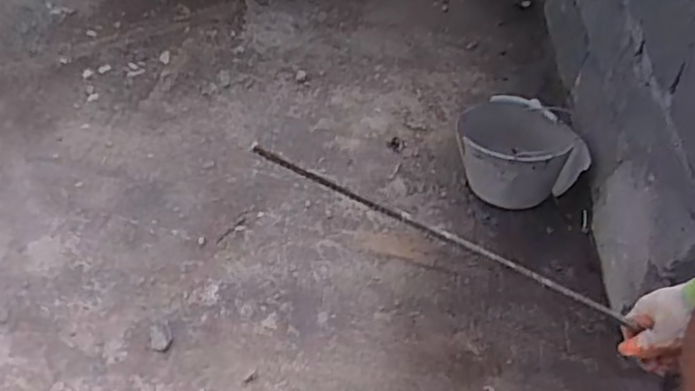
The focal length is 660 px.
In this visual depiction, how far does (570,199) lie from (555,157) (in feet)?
0.500

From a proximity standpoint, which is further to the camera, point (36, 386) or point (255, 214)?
point (255, 214)

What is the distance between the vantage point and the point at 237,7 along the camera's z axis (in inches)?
81.67

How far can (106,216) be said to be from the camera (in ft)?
5.383

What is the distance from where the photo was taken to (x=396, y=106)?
1.842 meters

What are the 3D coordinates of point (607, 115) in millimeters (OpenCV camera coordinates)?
(569, -175, 1447)

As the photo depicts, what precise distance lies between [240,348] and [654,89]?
99.8cm

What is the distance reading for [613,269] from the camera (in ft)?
4.605

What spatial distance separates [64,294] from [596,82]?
1.310 m

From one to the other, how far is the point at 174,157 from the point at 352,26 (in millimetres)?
702

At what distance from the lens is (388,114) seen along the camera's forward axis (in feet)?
5.982

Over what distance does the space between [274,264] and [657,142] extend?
0.864 metres

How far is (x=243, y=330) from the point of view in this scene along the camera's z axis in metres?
1.466

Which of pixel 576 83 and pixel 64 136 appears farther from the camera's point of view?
pixel 64 136

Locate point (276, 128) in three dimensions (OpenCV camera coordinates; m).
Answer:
(-0.192, -0.181, 1.794)

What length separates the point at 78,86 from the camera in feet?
6.406

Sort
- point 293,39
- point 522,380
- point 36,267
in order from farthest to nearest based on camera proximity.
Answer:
point 293,39
point 36,267
point 522,380

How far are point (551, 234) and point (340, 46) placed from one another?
0.852 m

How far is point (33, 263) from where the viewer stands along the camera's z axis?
1567 millimetres

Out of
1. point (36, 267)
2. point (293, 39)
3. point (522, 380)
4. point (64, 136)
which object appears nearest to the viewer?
point (522, 380)

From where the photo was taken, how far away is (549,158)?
1.474m

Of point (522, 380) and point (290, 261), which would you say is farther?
point (290, 261)

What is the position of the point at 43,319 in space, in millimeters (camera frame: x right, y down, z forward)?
(-681, 277, 1484)
